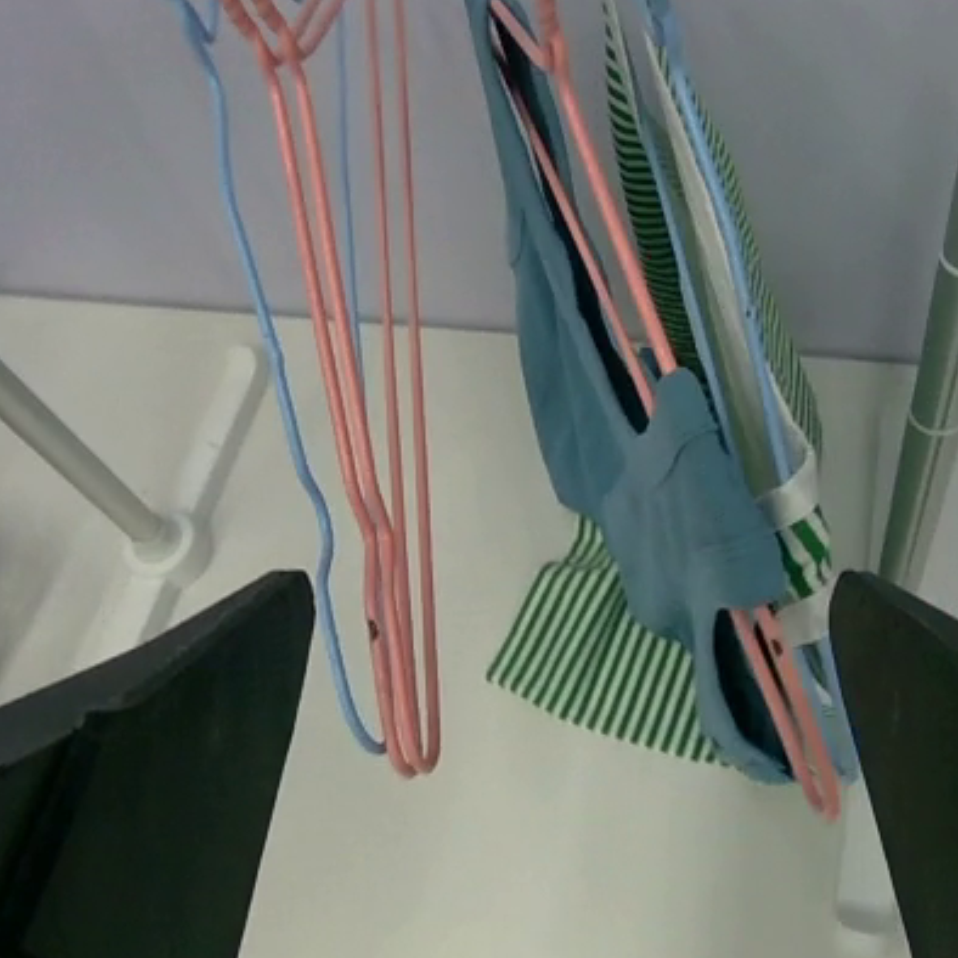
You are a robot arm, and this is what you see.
the blue garment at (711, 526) horizontal offset from tool tip: 4.1 centimeters to the right.
the blue garment depth from viewpoint: 27.8 centimeters.
